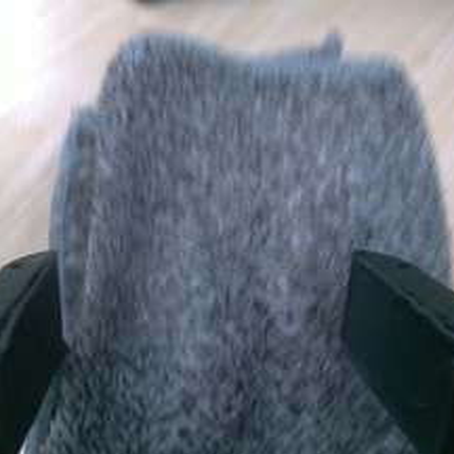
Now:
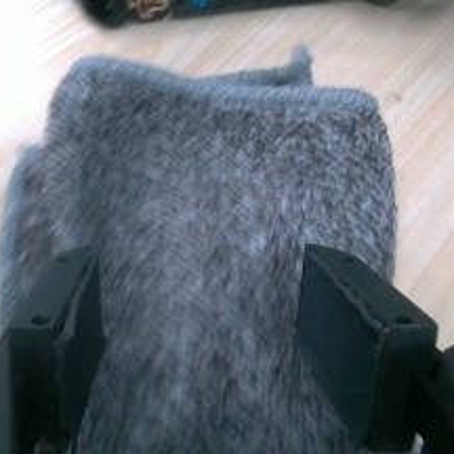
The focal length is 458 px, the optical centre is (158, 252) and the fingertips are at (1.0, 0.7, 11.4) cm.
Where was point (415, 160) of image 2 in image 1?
[448, 111]
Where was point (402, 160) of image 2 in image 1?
[435, 113]
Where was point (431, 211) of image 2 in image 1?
out of view
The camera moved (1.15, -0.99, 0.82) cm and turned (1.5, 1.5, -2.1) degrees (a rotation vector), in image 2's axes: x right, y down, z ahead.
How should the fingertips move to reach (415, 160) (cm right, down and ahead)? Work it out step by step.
In image 1: (448, 111)
Lens distortion: small
Without the rotation = (448, 111) rotated by (-1.5, -1.5, 2.1) degrees = (434, 136)
Shift in y = 136 - 160 = -24 px
Pixels from centre = 136 - 252 = -116 px
Depth = (focal length * move down - pixels from centre * move ahead) / shift = (458 * (-0.99) - (-116) * 0.82) / (-24) = (-453.42 - (-95.12)) / (-24) = -358.3 / (-24) = 14.9 cm
Right of the camera = (x - centre x) * depth / focal length = (415 - 158) * 14.9 / 458 = 8.4 cm
Down from the camera = (y - centre y) * depth / focal length = (160 - 252) * 14.9 / 458 = -3.0 cm
From the fingertips = (right, down, depth) - fingertips = (8.4, -3.0, 14.9) - (1.0, 0.7, 11.4) = (7.4, -3.7, 3.5) cm
Between the fingers? no
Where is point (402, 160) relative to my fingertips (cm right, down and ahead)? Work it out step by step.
In image 1: (435, 113)
Lens distortion: small
Without the rotation = (435, 113) rotated by (-1.5, -1.5, 2.1) degrees = (422, 138)
Shift in y = 138 - 160 = -22 px
Pixels from centre = 138 - 252 = -114 px
Depth = (focal length * move down - pixels from centre * move ahead) / shift = (458 * (-0.99) - (-114) * 0.82) / (-22) = (-453.42 - (-93.48)) / (-22) = -359.94 / (-22) = 16.4 cm
Right of the camera = (x - centre x) * depth / focal length = (402 - 158) * 16.4 / 458 = 8.7 cm
Down from the camera = (y - centre y) * depth / focal length = (160 - 252) * 16.4 / 458 = -3.3 cm
From the fingertips = (right, down, depth) - fingertips = (8.7, -3.3, 16.4) - (1.0, 0.7, 11.4) = (7.7, -4.0, 5.0) cm
Between the fingers? no
